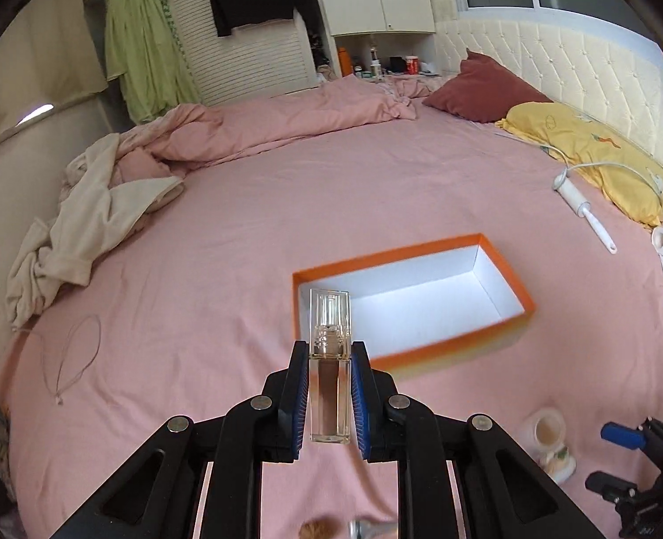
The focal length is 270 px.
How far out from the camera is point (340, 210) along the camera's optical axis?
1.583 ft

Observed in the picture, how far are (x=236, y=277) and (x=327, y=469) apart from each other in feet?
0.996

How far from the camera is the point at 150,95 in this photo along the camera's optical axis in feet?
2.738

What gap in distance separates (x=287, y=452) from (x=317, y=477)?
19.1cm

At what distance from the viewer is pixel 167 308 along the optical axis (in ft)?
1.254

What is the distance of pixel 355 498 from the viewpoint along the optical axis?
0.173 m

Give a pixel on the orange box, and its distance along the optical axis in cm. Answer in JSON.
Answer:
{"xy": [456, 339], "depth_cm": 21.1}

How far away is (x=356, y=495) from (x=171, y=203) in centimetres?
81.7

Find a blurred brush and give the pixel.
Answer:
(346, 532)

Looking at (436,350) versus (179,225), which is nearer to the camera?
(436,350)

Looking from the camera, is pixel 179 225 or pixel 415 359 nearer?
pixel 415 359

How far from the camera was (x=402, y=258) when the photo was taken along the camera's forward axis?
12.13 inches

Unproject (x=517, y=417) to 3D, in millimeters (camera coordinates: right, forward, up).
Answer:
(186, 193, -143)

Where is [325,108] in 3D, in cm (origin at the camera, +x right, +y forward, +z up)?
(-1.9, 82.4, 55.5)

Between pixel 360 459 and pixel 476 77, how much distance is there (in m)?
1.102

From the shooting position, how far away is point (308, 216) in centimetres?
48.8

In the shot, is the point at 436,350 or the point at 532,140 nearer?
the point at 436,350

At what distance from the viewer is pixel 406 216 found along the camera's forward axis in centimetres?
43.8

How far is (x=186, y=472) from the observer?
0.148 ft

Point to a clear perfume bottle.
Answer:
(329, 370)
